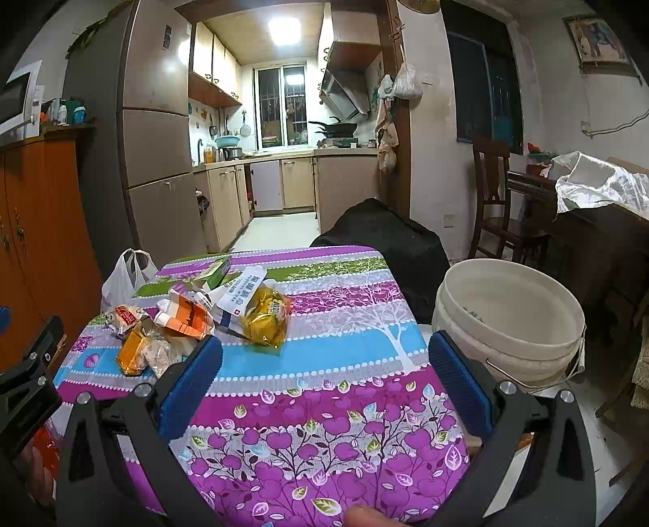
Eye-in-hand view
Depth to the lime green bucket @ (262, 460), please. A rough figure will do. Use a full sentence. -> I'd need a view that shows the lime green bucket, and this one doesn't.
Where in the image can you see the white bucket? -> (506, 320)
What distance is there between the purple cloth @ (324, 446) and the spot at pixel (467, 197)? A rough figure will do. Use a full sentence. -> The spot at pixel (467, 197) lies at a distance from the purple cloth @ (324, 446) of about 1.8 metres.
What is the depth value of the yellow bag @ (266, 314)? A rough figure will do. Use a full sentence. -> The depth of the yellow bag @ (266, 314) is 0.3 metres.
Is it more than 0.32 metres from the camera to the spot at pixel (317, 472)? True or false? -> False.
